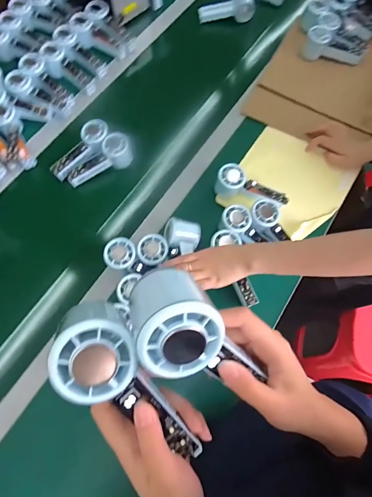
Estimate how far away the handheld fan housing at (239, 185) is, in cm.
67.2
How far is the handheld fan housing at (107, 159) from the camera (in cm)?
69.7
